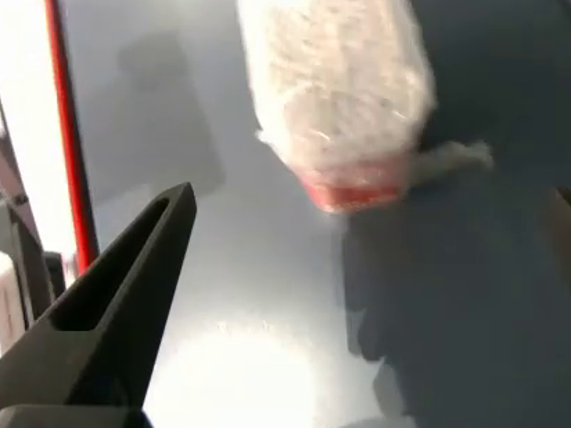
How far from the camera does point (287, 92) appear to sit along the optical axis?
169 millimetres

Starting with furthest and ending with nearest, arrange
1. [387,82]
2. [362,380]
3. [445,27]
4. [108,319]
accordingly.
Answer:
[445,27]
[362,380]
[387,82]
[108,319]

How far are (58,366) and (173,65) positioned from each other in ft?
0.795

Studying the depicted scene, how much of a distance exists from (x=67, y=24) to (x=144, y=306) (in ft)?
0.935

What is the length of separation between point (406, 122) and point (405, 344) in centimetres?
11.0

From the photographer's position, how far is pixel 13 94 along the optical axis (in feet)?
1.661

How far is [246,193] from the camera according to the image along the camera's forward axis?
25.1 cm

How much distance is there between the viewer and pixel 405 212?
227mm

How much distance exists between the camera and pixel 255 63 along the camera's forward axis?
179mm

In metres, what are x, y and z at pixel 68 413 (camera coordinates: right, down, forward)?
(-0.030, 0.028, 0.067)

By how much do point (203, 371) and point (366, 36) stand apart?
17.3 centimetres

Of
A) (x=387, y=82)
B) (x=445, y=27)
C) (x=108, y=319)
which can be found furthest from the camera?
(x=445, y=27)

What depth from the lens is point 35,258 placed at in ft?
1.444

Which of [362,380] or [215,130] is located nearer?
[362,380]

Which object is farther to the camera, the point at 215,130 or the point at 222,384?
the point at 215,130

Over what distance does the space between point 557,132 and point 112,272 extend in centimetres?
22.0

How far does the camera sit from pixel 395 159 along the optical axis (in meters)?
0.166

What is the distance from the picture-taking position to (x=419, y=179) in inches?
9.07

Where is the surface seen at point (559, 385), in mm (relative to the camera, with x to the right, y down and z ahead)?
(121, 76, 190)

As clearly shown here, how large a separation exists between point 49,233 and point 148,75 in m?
0.250

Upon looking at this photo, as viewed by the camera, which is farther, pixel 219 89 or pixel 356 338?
pixel 219 89

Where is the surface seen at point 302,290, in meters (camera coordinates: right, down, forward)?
(0.010, 0.038, 0.229)

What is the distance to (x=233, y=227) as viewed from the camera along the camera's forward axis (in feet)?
0.812
